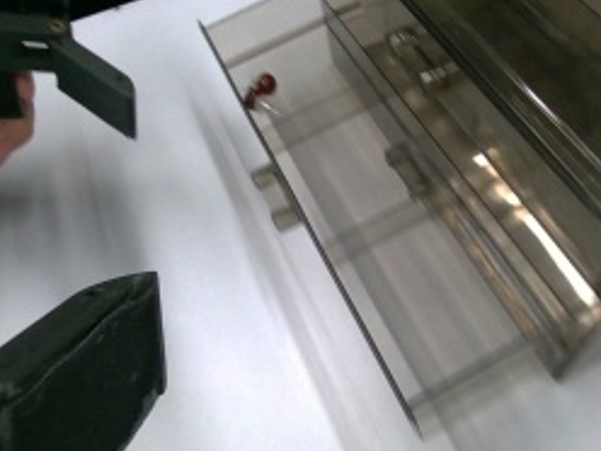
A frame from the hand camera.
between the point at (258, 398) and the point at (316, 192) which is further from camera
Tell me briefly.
Farther: the point at (316, 192)
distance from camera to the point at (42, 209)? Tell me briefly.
Depth: 32.5cm.
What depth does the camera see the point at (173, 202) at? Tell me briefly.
Estimated at 30.7cm.
